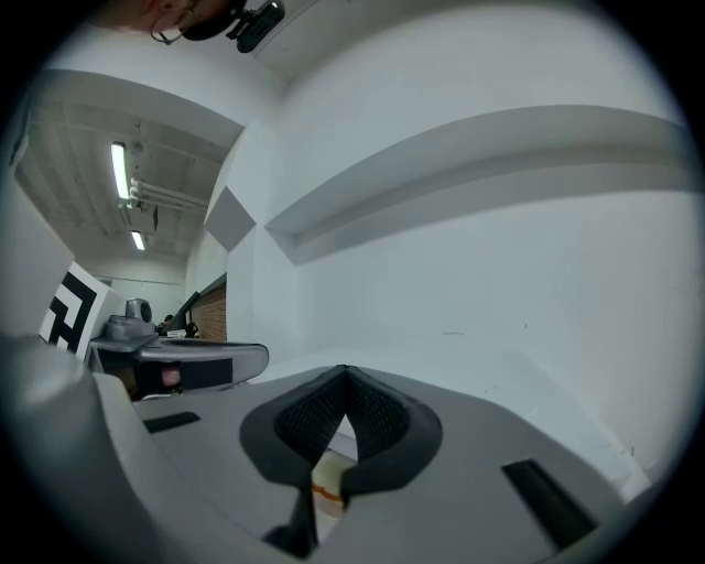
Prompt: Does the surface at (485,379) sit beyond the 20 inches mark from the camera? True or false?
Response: False

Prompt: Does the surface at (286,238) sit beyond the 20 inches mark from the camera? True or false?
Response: True

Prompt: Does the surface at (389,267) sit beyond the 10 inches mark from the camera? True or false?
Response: True

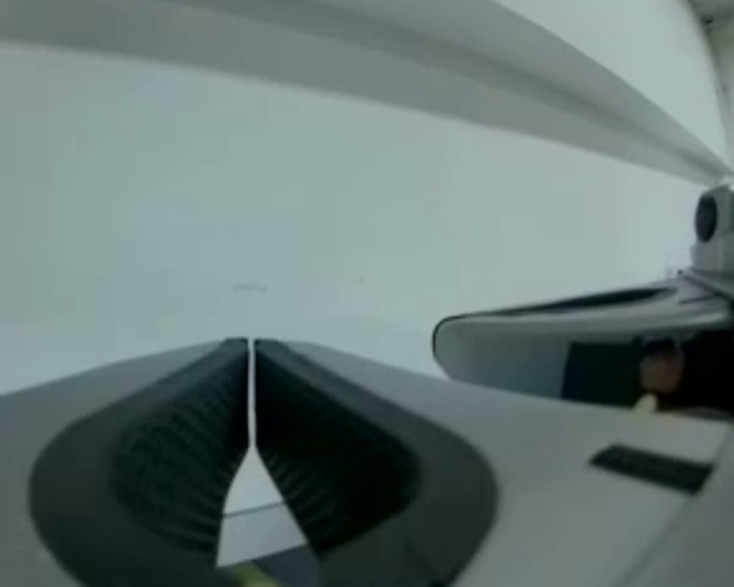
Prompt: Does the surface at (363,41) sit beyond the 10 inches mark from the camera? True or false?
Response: True

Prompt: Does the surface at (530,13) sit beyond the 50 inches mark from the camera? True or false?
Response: False

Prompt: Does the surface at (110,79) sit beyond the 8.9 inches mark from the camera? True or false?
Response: True

